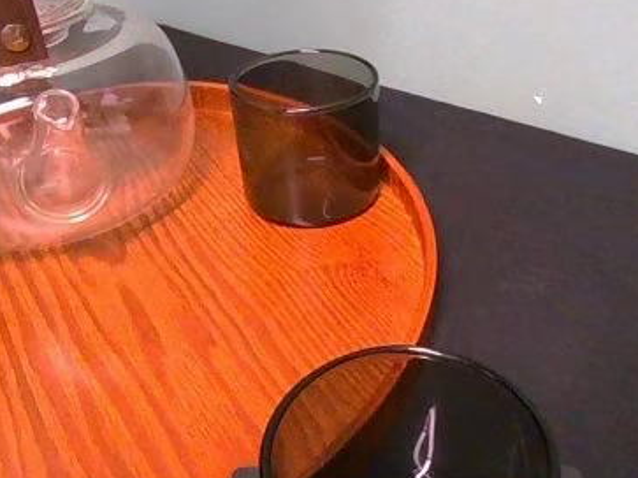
Is the spot at (528, 276) at a shallower depth than the spot at (229, 220)? Reply YES or NO.
=> YES
Is the spot at (238, 218) at a shallower depth than the spot at (41, 345)? Reply YES or NO.
=> NO
Is the spot at (141, 155) at a shallower depth than the spot at (419, 64)? Reply YES or NO.
=> YES
The spot at (145, 85) is how far from the camera? A rough figure will do. Spell it out.
=> twelve inches
Any idea how far the spot at (229, 220) is from the spot at (145, 85)? A rough figure will do. Spell it out.
=> three inches
